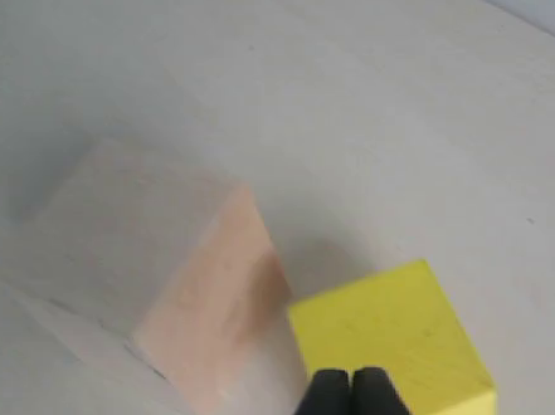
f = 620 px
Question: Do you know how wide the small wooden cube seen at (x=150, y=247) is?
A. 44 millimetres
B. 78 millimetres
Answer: B

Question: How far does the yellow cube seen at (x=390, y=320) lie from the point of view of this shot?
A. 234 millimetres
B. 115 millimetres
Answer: A

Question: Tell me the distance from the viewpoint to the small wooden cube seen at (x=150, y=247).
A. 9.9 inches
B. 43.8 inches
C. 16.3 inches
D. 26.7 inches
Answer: A

